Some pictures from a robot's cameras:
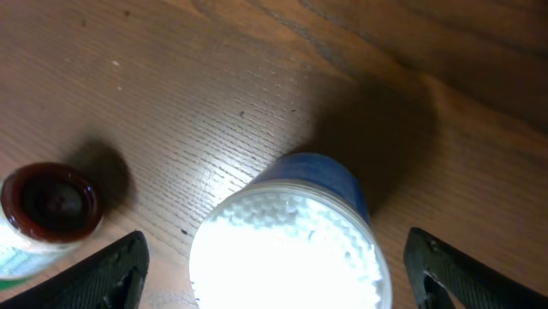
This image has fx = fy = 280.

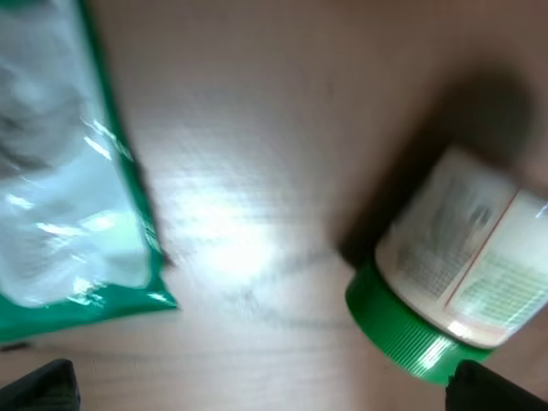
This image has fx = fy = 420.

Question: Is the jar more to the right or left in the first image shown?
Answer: Left

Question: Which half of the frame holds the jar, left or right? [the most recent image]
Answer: Right

